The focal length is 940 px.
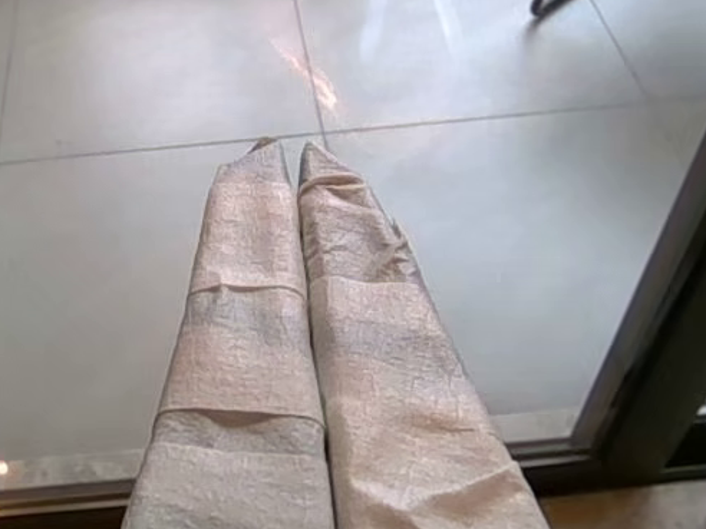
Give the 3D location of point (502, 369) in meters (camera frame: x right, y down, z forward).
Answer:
(0.210, 0.155, 1.394)

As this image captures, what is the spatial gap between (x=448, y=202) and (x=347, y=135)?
0.707 ft

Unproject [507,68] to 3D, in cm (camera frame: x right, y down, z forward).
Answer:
(27.9, -35.7, 178.0)

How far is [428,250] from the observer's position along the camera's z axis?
1505mm

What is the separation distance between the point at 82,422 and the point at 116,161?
1.627 feet

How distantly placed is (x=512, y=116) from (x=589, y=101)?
0.483 feet

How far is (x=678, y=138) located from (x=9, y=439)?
121.1 cm

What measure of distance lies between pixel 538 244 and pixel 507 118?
0.280 m

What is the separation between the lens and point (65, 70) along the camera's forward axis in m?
1.706

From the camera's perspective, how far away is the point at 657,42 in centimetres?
185.2

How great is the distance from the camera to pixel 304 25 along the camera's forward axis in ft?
5.984

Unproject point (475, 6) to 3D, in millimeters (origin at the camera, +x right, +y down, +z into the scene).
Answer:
(237, -502, 1884)

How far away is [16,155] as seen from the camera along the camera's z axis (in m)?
1.574

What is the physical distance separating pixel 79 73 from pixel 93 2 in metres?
0.215

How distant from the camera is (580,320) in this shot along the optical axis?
1457mm

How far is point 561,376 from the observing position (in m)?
1.393

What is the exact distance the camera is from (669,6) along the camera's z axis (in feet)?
6.278

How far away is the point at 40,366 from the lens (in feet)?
4.370
